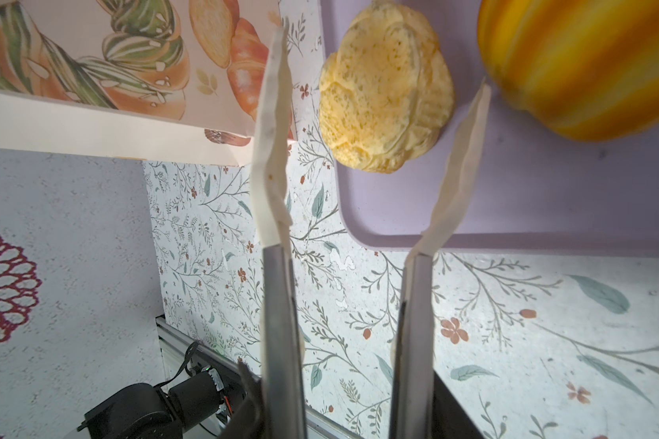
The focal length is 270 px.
Does the end effector need a leftward or rightward shift to align with the pale bun?
right
How much more forward travel do the fingers need to be level with the pale bun in meters?
0.089
vertical offset, wrist-cam image, gripper line to the pale bun
Give it in meters. Count down as positive.
-0.081
